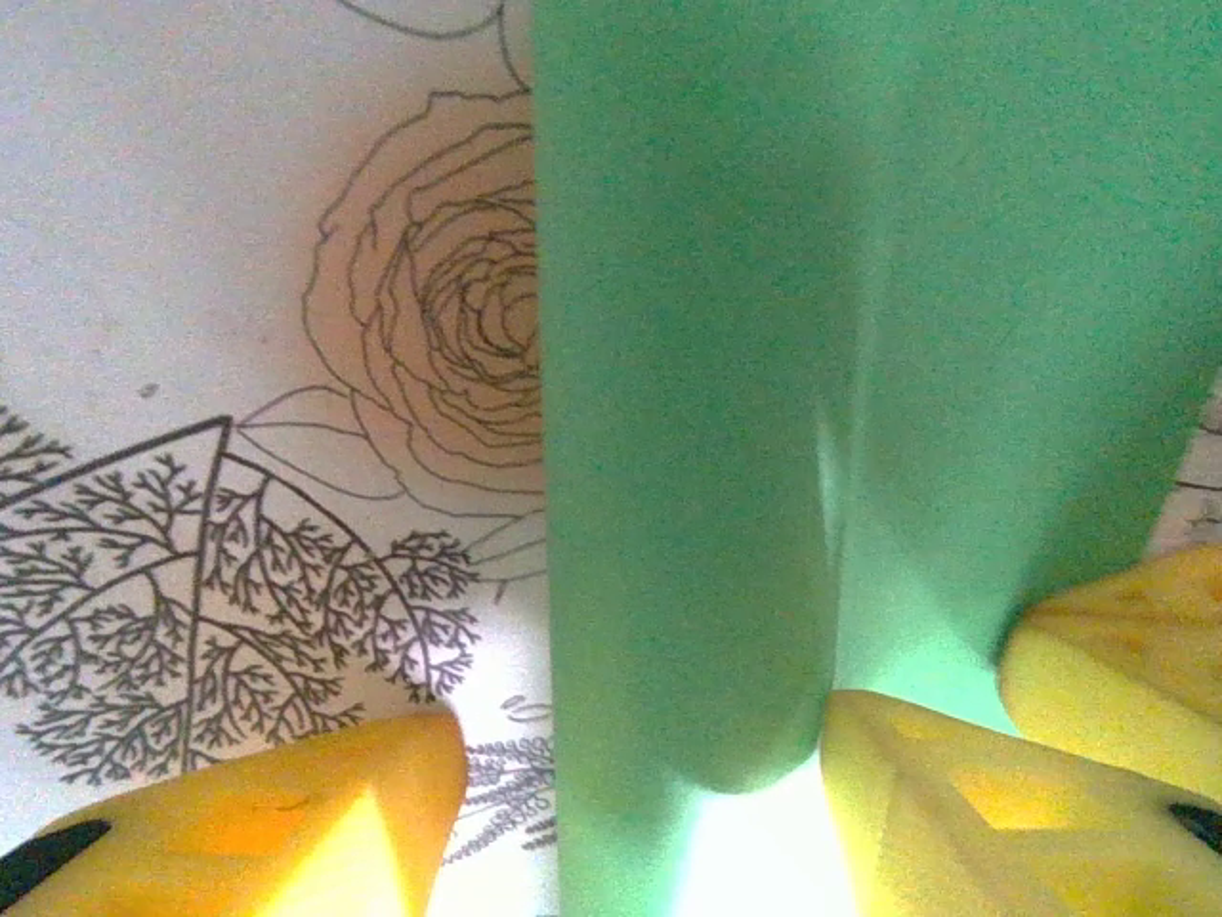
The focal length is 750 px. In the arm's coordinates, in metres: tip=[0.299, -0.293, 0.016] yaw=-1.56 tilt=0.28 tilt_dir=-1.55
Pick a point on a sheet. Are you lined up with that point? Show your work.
Sheet: pixel (762, 383)
Going straight down, the gripper lands at: (631, 732)
Offset right in the picture ≈ 0.014 m
Offset up in the picture ≈ 0.046 m
Picture right, in the arm's axes = (cos(yaw), sin(yaw)) = (cos(-1.56), sin(-1.56)) = (0.011, -1.000)
Picture up, in the arm's axes = (-sin(yaw), cos(yaw)) = (1.000, 0.011)
Move = offset right × picture right + offset up × picture up = 0.014 × (0.011, -1.000) + 0.046 × (1.000, 0.011) = (0.046, -0.013) m
Target = tip + move = (0.299, -0.293) + (0.046, -0.013) = (0.345, -0.306) m
Distance to move = √(0.046² + (-0.013)²) = 0.048 m
Lined up (within 0.02 m)? 0.048 ≥ 0.02, so no
